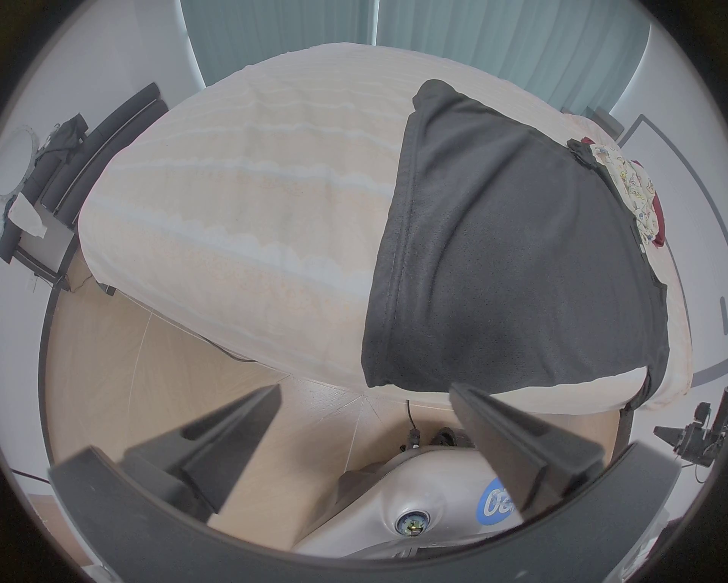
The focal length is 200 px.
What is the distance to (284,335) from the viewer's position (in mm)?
127

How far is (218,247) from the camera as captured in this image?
119 millimetres

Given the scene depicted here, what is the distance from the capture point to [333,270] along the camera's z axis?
0.379 ft

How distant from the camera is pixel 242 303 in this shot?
0.397 feet

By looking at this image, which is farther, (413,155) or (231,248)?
(413,155)

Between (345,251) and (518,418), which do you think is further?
(345,251)

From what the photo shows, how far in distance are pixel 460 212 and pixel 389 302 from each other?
8.4 centimetres

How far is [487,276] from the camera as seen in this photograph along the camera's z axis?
11.2 centimetres

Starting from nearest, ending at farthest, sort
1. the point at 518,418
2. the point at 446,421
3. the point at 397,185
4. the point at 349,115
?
the point at 518,418
the point at 397,185
the point at 349,115
the point at 446,421

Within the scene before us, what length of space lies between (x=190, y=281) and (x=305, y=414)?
0.481 m

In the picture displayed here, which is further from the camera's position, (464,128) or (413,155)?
(464,128)

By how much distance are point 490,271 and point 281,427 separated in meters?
0.588

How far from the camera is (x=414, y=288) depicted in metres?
0.109

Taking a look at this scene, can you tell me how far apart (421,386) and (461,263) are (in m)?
0.080

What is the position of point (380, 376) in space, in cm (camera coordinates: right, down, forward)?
(1.0, 5.2, 11.4)

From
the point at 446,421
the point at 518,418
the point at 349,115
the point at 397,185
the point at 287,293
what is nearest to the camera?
the point at 518,418

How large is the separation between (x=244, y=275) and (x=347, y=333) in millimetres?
77

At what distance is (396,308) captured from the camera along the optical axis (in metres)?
0.109

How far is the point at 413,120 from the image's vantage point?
184mm

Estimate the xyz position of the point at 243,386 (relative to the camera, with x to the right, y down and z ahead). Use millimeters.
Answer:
(-332, 264, 465)

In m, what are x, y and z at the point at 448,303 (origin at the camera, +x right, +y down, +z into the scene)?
(0.049, 0.007, 0.108)

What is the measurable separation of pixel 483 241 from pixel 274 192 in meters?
0.156

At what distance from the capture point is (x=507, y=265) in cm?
11.6
